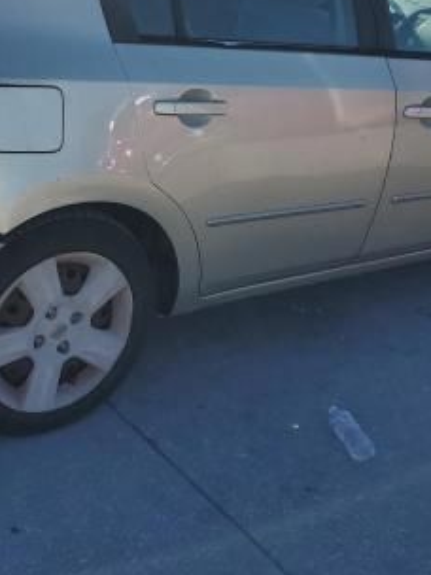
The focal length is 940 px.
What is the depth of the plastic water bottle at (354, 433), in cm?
287.3
